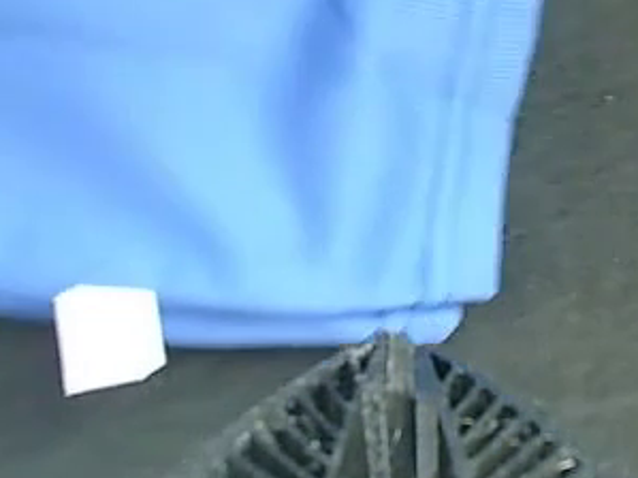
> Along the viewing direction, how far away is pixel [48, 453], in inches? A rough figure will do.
9 inches
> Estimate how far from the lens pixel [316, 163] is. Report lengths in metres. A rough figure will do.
0.21 metres
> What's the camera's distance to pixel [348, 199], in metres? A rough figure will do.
0.21 metres
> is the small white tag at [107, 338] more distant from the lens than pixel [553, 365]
Nope
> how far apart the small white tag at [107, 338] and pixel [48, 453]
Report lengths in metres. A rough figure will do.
0.04 metres
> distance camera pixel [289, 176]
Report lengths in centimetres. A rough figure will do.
20 centimetres
